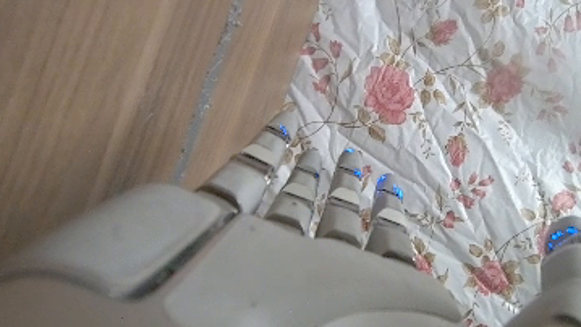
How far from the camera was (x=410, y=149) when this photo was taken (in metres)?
0.508

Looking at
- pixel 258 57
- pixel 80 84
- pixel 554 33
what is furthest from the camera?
pixel 554 33

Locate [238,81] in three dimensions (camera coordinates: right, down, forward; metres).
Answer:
(-0.042, -0.067, 0.338)

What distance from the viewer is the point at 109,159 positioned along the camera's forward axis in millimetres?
211

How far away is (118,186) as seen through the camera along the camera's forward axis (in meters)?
0.228

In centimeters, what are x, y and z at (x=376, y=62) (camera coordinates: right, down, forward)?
(12.7, -13.8, 51.4)

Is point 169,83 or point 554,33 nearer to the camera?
point 169,83

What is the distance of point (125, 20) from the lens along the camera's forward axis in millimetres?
183

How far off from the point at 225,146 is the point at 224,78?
3.09 inches

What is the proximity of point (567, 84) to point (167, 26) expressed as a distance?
0.531 metres

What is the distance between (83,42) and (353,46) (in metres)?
0.407

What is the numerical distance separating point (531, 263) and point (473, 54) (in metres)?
0.304

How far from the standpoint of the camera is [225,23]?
0.275m

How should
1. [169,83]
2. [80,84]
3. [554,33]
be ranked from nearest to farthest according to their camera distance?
1. [80,84]
2. [169,83]
3. [554,33]

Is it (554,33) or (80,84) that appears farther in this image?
(554,33)

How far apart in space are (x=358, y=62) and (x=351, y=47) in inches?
0.85

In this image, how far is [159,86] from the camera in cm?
22.8

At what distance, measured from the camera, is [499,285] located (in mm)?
499

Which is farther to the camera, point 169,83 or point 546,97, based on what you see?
point 546,97

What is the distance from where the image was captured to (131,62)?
0.199 metres

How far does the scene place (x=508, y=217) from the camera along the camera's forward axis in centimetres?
48.2

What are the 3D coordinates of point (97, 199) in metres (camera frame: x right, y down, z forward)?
(-0.094, 0.017, 0.216)

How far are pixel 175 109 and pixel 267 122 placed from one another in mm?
238
